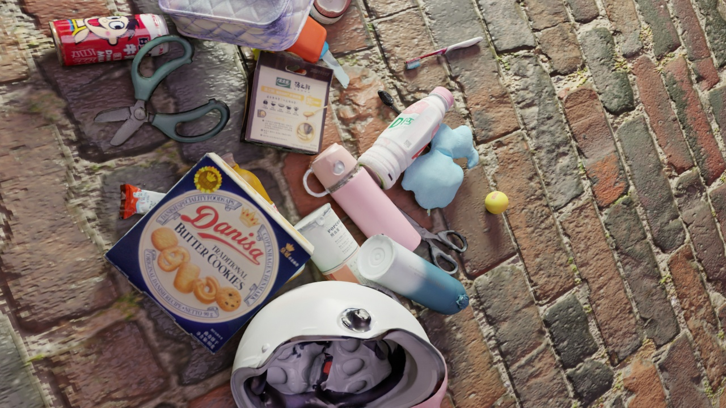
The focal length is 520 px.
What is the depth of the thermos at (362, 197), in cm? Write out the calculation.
Opposite edges: (317, 155), (413, 251)
True size across the line of sight ≈ 20.5 cm
Size in the image = sqrt((413 - 317)^2 + (251 - 155)^2) = 136 px
Depth = focal length * true size / size in the image = 520 * 20.5 / 136 = 78.4 cm
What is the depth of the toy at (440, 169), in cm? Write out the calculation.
Opposite edges: (471, 129), (416, 200)
True size across the line of sight ≈ 15.0 cm
Size in the image = sqrt((471 - 416)^2 + (200 - 129)^2) = 90 px
Depth = focal length * true size / size in the image = 520 * 15.0 / 90 = 86.7 cm
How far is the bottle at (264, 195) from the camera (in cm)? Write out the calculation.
Opposite edges: (231, 153), (296, 276)
True size across the line of sight ≈ 19.1 cm
Size in the image = sqrt((296 - 231)^2 + (276 - 153)^2) = 139 px
Depth = focal length * true size / size in the image = 520 * 19.1 / 139 = 71.5 cm
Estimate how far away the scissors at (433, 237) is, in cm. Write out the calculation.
Opposite edges: (399, 210), (466, 239)
True size across the line of sight ≈ 11.9 cm
Size in the image = sqrt((466 - 399)^2 + (239 - 210)^2) = 73 px
Depth = focal length * true size / size in the image = 520 * 11.9 / 73 = 84.8 cm
